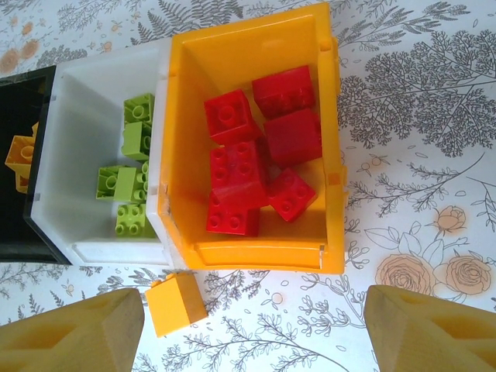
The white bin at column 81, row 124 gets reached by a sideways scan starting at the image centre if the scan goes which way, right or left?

Left

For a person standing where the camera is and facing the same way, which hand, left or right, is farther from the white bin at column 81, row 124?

Right

